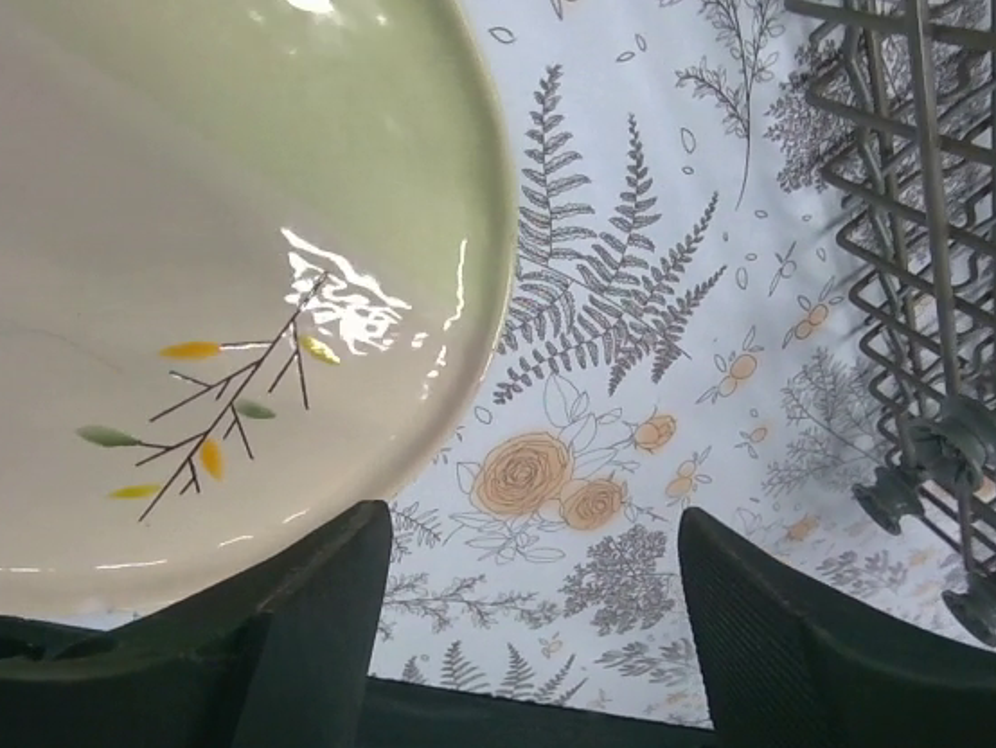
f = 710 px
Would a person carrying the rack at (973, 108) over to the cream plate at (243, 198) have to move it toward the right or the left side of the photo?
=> Left
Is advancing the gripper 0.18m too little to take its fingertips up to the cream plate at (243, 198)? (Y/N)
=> N
